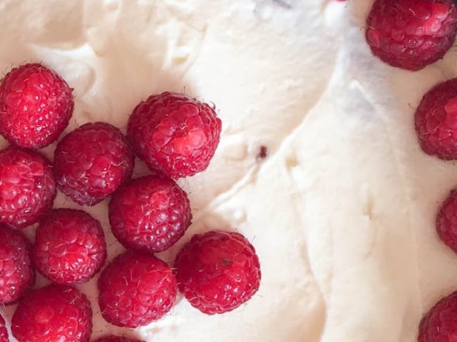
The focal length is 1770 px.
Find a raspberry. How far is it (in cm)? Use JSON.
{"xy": [412, 26], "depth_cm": 46.1}
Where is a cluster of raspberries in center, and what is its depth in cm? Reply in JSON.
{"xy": [75, 238], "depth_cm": 46.6}
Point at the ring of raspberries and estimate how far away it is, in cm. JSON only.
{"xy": [83, 238], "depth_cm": 46.7}
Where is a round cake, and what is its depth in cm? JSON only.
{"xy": [100, 226], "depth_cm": 48.0}
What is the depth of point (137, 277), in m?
0.465
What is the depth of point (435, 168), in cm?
47.6
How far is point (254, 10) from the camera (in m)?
0.474
